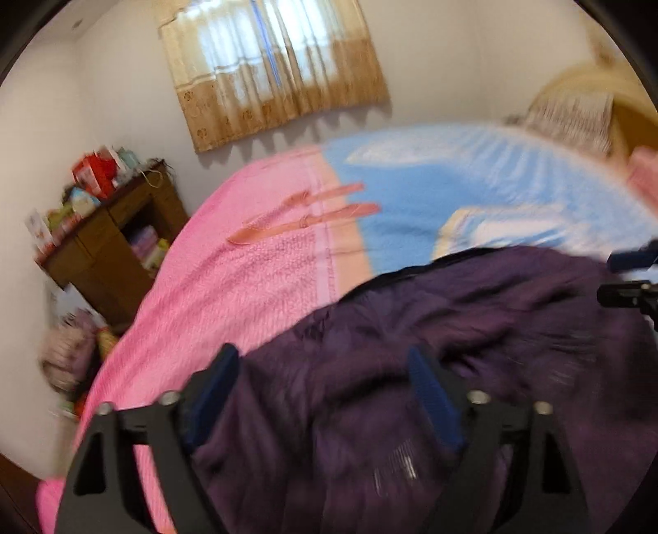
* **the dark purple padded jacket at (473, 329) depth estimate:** 0.177 metres.
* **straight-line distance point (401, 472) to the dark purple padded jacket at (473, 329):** 0.123 metres.
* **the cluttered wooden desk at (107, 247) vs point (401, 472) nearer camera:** Point (401, 472).
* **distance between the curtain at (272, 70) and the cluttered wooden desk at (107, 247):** 1.553 metres.
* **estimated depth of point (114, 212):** 1.107 metres.
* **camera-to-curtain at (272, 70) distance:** 1.285 metres.
